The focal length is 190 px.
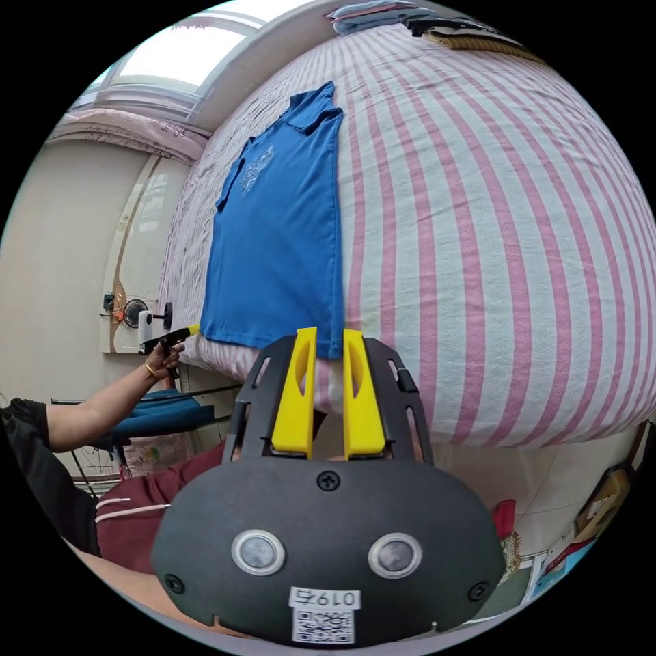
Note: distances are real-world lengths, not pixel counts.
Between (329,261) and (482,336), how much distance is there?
6.30 inches

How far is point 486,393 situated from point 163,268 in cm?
184.8

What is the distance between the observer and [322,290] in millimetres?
197

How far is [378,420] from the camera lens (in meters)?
0.067

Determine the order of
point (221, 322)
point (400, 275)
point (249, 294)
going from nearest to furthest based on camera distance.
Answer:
point (400, 275), point (249, 294), point (221, 322)

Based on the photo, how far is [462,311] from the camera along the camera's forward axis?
118mm

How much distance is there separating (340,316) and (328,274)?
0.160 feet

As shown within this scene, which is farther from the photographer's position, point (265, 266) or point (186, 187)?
point (186, 187)

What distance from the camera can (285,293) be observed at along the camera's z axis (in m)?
0.237

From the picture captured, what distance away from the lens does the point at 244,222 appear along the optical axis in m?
0.327

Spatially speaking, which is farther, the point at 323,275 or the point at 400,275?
the point at 323,275

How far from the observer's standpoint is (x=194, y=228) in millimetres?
677

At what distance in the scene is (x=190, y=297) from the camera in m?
0.615

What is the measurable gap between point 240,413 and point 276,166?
1.346ft

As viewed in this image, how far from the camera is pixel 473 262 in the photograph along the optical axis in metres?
0.113

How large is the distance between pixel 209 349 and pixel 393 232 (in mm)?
485

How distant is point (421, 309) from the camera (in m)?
0.137

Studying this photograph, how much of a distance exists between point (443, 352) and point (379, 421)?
89 mm

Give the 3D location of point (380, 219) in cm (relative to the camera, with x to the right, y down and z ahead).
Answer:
(5.0, -11.1, 16.7)

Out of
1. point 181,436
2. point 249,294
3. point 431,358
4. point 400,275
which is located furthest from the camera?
point 181,436

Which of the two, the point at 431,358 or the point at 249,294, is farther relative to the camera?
the point at 249,294

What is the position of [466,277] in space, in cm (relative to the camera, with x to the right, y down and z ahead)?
(10.0, -4.0, 11.6)

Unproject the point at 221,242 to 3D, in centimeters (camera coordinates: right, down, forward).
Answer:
(-27.8, -22.9, 41.0)
